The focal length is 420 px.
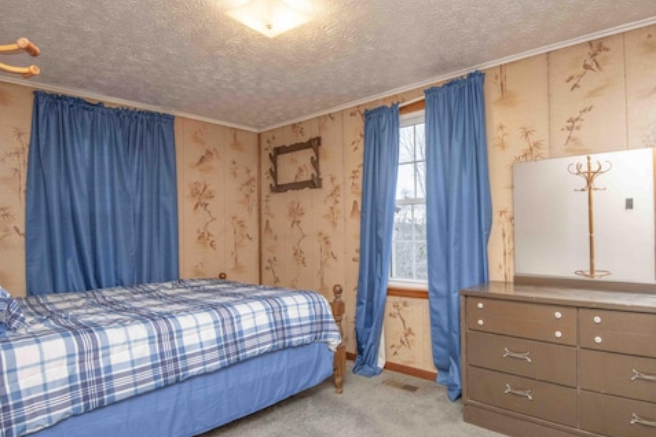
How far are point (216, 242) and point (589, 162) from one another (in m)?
3.47

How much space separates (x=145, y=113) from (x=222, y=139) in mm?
793

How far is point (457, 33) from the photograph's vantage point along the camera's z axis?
2458 mm

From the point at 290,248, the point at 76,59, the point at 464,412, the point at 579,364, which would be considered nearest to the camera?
the point at 579,364

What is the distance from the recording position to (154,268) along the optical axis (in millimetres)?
3953

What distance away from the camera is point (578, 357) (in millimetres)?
2024

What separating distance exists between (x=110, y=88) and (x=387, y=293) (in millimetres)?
2793

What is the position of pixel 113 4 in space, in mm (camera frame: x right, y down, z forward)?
(-1076, -1083, 2268)

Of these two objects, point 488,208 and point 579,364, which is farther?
point 488,208

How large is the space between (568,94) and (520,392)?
73.5 inches

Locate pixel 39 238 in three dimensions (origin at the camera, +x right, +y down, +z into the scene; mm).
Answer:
(-2173, 158, 3405)

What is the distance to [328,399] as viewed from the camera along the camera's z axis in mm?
2959

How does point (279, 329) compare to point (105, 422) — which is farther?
point (279, 329)

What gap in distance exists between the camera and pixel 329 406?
112 inches

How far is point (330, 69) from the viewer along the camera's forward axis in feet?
10.1

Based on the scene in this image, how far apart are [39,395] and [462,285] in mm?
2457

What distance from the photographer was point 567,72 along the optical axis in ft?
8.38

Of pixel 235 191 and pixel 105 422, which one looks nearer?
pixel 105 422

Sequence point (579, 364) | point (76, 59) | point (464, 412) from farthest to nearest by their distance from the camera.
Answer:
point (76, 59) → point (464, 412) → point (579, 364)

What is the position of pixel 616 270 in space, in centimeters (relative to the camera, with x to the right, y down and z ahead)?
(173, 31, 231)

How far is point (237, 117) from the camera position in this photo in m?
4.35

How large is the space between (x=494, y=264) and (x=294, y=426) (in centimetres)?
172

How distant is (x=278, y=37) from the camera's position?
259 cm
